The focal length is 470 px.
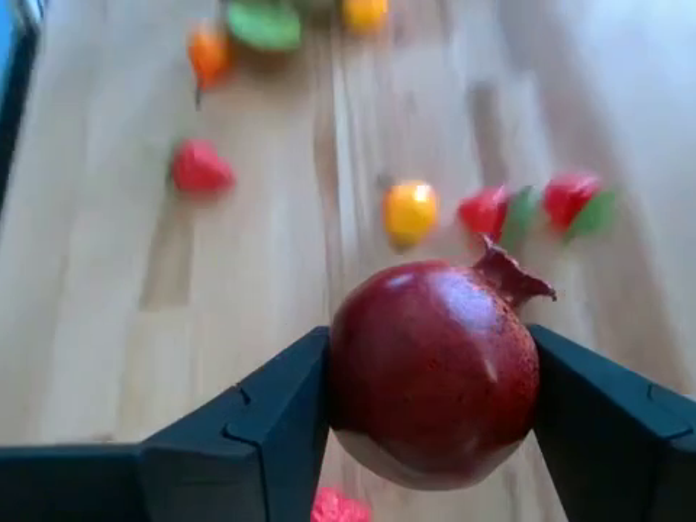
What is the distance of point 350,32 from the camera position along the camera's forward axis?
0.34m

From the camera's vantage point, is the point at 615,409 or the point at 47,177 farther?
the point at 47,177

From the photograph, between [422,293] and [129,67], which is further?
[129,67]

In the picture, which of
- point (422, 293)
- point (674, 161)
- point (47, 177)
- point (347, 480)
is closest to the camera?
point (422, 293)

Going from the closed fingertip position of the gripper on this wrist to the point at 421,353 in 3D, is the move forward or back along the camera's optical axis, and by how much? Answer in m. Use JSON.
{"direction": "back", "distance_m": 0.028}

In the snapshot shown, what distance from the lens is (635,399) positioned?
65 mm

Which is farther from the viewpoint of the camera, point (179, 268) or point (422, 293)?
point (179, 268)

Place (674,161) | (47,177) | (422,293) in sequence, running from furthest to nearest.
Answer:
(47,177), (674,161), (422,293)

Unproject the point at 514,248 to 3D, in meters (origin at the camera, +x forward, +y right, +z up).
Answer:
(0.265, 0.097, 0.007)

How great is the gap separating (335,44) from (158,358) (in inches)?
9.54

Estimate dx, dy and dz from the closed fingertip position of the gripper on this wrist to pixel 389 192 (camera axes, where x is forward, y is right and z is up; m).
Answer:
(0.158, 0.004, 0.057)

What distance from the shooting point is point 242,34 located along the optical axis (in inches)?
11.94

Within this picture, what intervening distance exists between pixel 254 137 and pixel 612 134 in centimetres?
23.2

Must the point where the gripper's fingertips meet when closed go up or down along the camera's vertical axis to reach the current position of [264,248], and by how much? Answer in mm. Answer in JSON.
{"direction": "up", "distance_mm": 26}

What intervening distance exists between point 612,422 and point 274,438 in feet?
0.16

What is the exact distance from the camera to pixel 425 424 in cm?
7.9

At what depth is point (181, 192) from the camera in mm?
316

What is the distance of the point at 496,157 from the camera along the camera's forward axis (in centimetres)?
28.7

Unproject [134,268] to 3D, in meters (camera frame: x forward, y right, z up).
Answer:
(0.303, -0.132, -0.005)

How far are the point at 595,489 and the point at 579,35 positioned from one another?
0.33 m

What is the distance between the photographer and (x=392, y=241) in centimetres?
28.0

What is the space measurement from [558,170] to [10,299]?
349 mm

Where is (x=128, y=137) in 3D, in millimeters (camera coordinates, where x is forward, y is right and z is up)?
(340, -152, 86)

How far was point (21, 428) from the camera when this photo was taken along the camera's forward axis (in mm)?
279

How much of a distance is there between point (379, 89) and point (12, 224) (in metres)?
0.26

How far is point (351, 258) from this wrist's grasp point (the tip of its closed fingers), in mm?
175

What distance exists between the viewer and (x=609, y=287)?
0.813 ft
